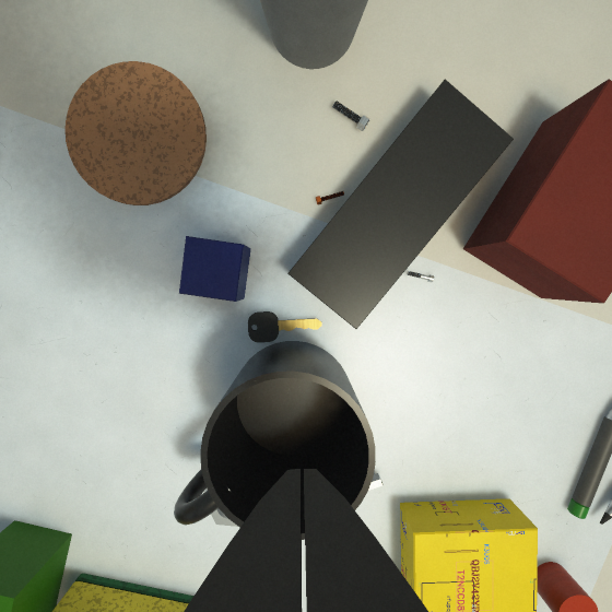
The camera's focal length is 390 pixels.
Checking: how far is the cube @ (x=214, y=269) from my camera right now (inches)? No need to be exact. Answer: about 9 inches
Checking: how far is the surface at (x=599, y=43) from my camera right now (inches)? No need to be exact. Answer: about 10 inches
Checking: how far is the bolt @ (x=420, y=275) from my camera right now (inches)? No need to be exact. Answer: about 10 inches
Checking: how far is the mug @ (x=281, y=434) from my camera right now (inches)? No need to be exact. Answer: about 10 inches
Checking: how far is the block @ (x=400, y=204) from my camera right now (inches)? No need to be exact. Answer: about 9 inches
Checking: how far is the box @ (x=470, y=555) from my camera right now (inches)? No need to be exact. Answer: about 9 inches
